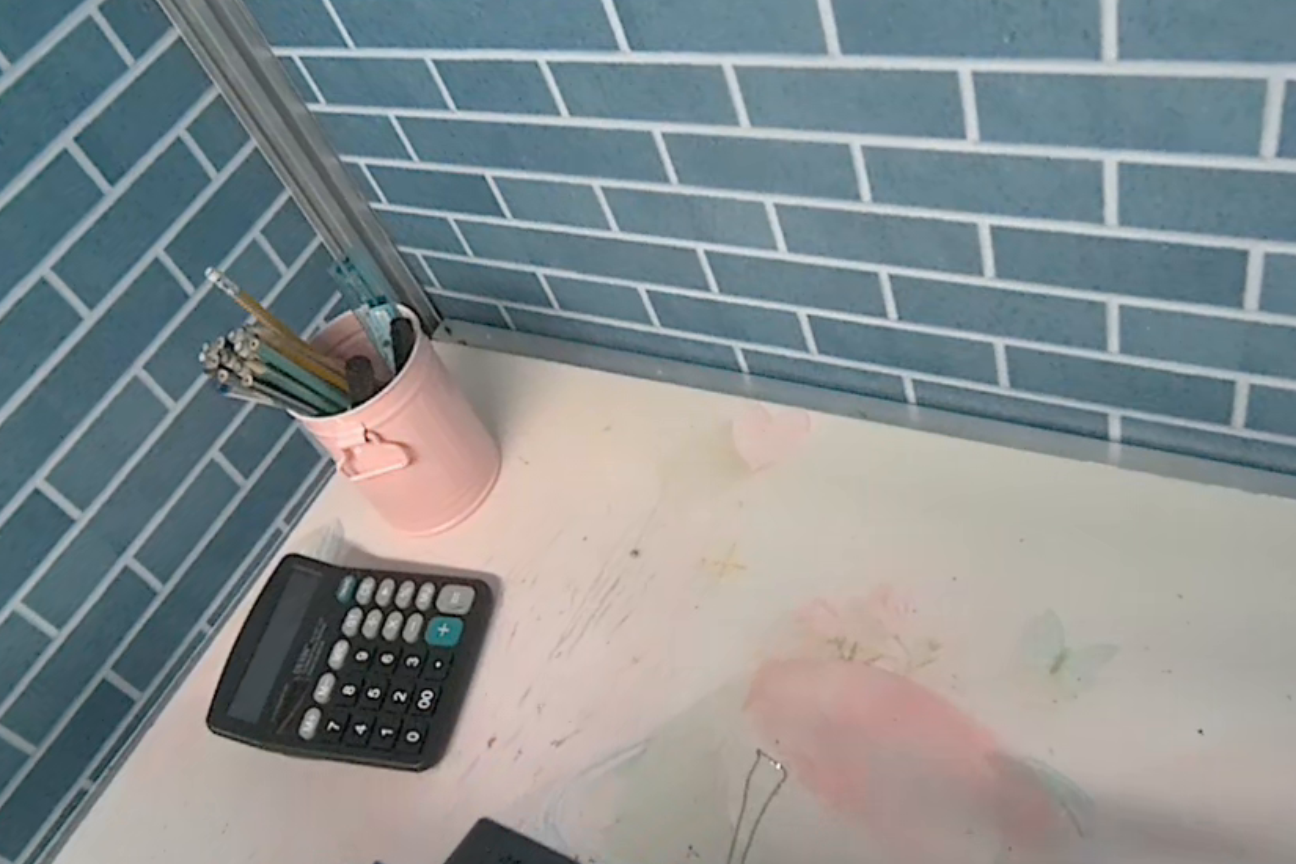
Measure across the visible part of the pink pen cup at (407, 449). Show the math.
Real size ≈ 8.7 cm
Edge pixels: (354, 485), (472, 407)
Size in the image = √((472 − 354)² + (485 − 407)²) = 141 px
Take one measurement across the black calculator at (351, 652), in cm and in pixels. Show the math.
Real size ≈ 11.5 cm
Edge pixels: (333, 758), (367, 568)
Size in the image = √((367 − 333)² + (758 − 568)²) = 193 px
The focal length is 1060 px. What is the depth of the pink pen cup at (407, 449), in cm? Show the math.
Distance = focal length × real size / size in the image = 1060 × 8.7 / 141 = 65.4 cm
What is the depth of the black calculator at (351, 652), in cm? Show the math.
Distance = focal length × real size / size in the image = 1060 × 11.5 / 193 = 63.2 cm
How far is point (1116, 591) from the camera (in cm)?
54.7
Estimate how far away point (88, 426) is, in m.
0.691
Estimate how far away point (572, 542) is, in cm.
67.8
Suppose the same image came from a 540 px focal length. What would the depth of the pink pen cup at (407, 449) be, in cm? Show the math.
Distance = focal length × real size / size in the image = 540 × 8.7 / 141 = 33.3 cm
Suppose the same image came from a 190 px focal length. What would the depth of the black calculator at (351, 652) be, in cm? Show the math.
Distance = focal length × real size / size in the image = 190 × 11.5 / 193 = 11.3 cm
